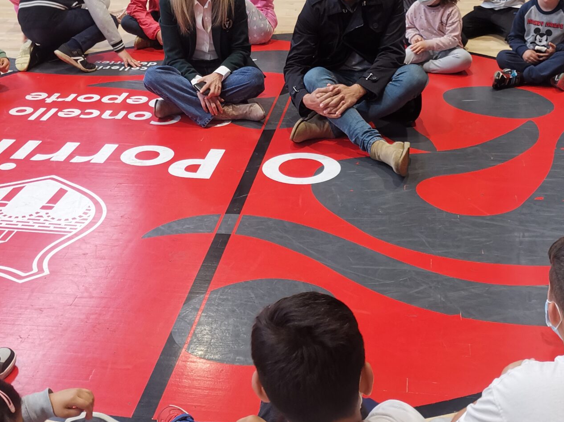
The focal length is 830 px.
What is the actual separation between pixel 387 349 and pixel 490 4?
396 cm

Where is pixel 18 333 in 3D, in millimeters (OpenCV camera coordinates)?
(-957, 442, 3050)

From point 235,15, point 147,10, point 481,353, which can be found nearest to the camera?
point 481,353

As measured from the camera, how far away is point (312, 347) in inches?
62.0

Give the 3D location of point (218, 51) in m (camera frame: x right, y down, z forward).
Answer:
(-0.37, -0.94, 4.84)

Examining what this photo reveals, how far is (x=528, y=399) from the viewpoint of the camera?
5.88ft

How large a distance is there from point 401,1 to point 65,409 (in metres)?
3.02

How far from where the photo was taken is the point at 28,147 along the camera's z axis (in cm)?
450

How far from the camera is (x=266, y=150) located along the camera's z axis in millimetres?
4453

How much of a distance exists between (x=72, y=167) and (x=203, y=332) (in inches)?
64.0

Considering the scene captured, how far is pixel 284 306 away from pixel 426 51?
4.16 metres

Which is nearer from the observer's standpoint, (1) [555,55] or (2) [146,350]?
(2) [146,350]

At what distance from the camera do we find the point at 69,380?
282cm

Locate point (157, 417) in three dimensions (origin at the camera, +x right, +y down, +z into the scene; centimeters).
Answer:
(-39, 64, 264)

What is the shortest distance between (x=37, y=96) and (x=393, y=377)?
3371 mm

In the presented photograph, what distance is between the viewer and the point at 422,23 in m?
5.50

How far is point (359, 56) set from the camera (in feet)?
15.2

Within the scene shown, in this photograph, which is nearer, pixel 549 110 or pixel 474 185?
pixel 474 185

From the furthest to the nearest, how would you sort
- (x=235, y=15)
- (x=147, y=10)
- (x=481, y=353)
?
1. (x=147, y=10)
2. (x=235, y=15)
3. (x=481, y=353)

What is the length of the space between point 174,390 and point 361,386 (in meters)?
1.24

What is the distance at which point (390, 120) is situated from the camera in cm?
472

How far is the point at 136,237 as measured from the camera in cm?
365

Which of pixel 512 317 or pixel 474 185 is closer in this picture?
pixel 512 317
